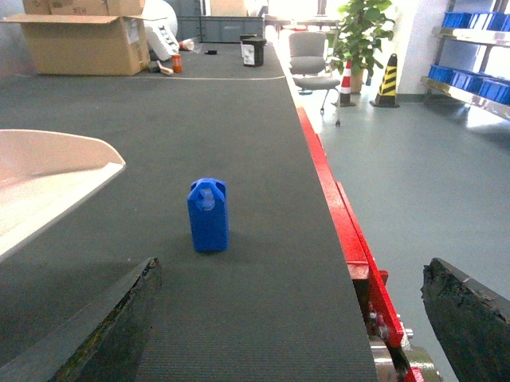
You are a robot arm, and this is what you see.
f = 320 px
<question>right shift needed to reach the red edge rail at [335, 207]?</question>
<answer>Yep</answer>
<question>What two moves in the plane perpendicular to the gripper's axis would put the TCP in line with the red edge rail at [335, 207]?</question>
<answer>The gripper should go 107 millimeters to the right and 210 millimeters down.</answer>
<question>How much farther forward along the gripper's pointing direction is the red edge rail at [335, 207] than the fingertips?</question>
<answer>374 millimeters more.</answer>
